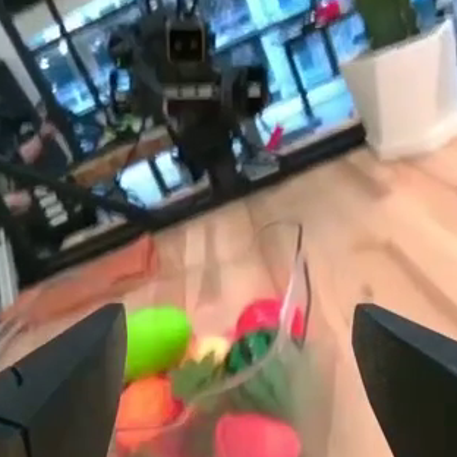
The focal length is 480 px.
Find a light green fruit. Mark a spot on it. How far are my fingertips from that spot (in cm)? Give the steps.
Where the fingertips would meet: at (253, 325), depth: about 10.9 cm
Light green fruit: at (158, 324), depth: about 33.5 cm
Ahead = object depth - fingertip depth = 33.5 - 10.9 = 22.6 cm
Right of the fingertips: about -4.4 cm
Down from the fingertips: about 3.8 cm
Total distance = sqrt(ahead^2 + right^2 + down^2) = sqrt(22.6^2 + (-4.4)^2 + 3.8^2) = 23.3 cm
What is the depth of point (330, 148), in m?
0.74
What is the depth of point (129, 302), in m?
0.59
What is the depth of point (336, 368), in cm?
34.6
